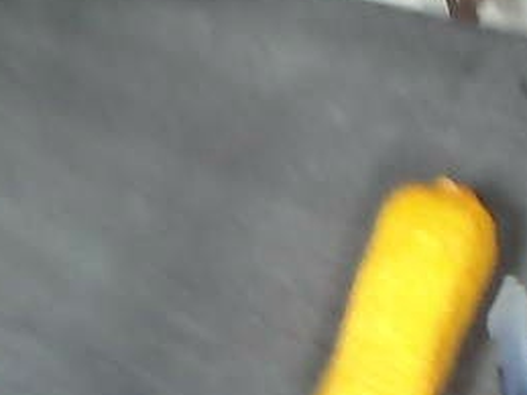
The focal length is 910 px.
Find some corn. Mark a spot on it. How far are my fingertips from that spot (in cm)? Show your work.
Where the fingertips would meet: pixel (214, 339), depth ≈ 13.4 cm
Corn: pixel (432, 251), depth ≈ 32.9 cm
Ahead = object depth − fingertip depth = 32.9 − 13.4 = 19.5 cm
Right of the fingertips ≈ 7.8 cm
Down from the fingertips ≈ 0.6 cm
Straight-line distance = √(ahead² + right² + down²) = √(19.5² + 7.8² + 0.6²) = 21.0 cm
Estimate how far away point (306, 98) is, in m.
0.400
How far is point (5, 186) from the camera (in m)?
0.442
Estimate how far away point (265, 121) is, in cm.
40.3
